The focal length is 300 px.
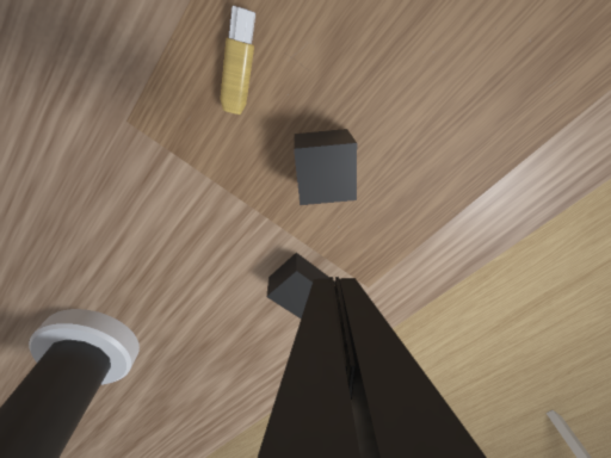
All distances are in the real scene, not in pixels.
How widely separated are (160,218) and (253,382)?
0.223 m

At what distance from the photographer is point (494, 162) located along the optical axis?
0.716 ft

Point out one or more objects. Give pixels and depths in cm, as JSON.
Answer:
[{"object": "cube", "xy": [326, 166], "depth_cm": 17.8}, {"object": "plug", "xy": [238, 61], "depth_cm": 17.0}, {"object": "block", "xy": [294, 284], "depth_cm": 23.9}]

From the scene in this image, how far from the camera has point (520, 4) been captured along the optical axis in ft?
0.559

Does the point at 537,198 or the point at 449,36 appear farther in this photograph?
the point at 537,198

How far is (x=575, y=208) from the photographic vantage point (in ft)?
3.605

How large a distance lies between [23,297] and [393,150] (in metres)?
0.342

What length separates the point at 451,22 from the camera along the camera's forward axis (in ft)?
0.570

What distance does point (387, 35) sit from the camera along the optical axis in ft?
0.577

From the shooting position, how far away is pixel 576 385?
5.556ft

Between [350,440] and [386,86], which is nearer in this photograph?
[350,440]

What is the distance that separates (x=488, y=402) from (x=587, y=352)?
57.8 cm

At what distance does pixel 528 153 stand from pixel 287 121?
0.571 feet

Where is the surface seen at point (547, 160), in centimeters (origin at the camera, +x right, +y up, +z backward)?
(17.7, 5.0, -21.9)

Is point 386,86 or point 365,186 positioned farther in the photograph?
point 365,186

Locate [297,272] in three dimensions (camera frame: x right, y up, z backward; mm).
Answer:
(-6, -34, -233)

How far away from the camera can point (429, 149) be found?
0.212 m

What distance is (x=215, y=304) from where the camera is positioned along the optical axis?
0.282 metres
